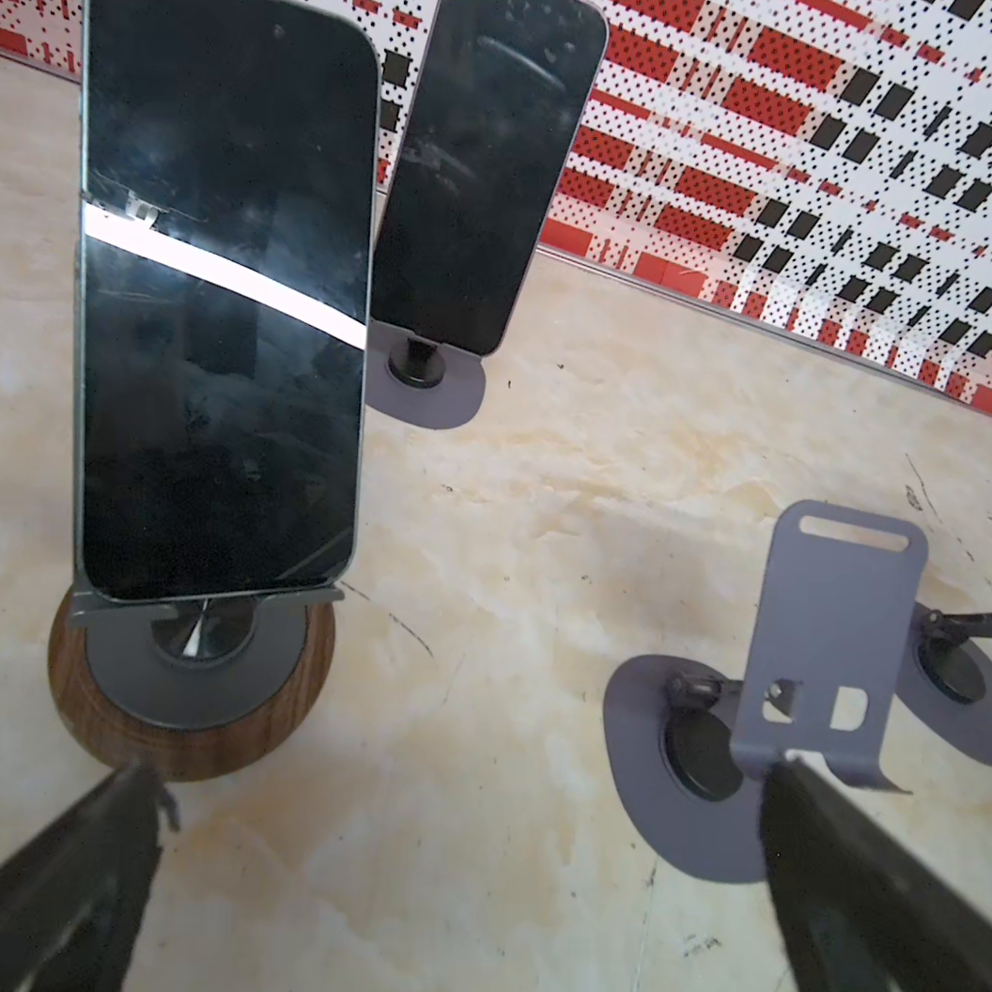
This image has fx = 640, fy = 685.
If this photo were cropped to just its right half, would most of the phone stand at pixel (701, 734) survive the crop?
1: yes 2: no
1
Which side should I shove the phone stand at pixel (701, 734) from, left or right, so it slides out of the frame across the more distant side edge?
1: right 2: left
1
